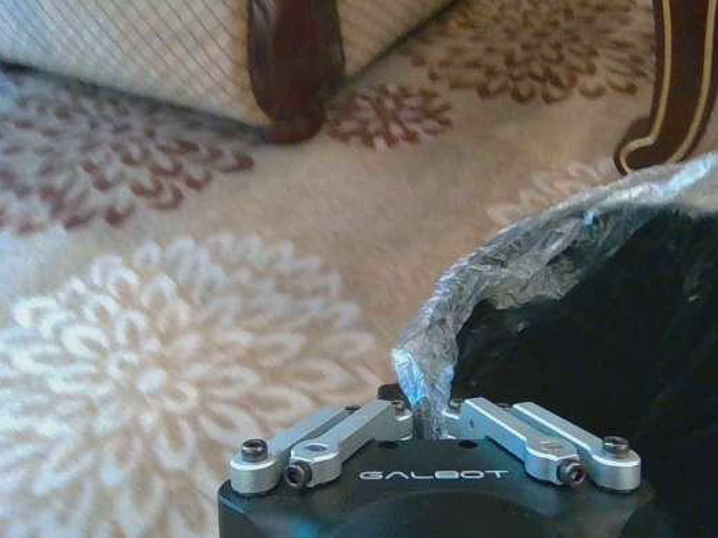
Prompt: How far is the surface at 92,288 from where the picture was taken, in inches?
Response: 26.0 inches from the camera.

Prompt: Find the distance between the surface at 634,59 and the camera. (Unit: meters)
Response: 0.960 meters, roughly.

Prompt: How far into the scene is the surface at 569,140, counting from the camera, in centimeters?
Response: 78.7 centimeters or so.

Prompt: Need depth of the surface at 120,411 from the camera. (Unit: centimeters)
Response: 53.0 centimeters from the camera.

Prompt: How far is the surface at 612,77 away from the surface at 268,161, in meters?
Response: Around 0.610 meters, point to point.

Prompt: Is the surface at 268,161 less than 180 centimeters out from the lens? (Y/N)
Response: Y

